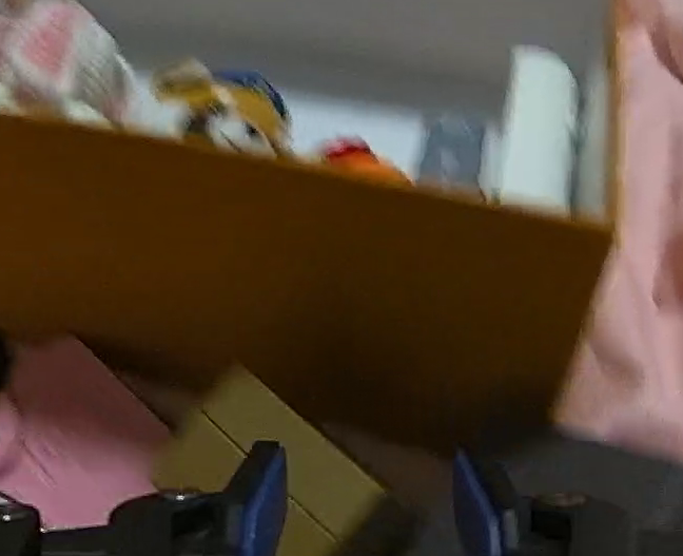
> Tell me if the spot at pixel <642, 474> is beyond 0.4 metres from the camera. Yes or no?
no
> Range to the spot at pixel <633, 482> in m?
0.181
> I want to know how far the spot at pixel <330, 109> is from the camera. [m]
0.397
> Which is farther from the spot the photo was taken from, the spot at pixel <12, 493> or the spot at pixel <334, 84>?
spot at pixel <334, 84>
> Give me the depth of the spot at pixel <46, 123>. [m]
0.207
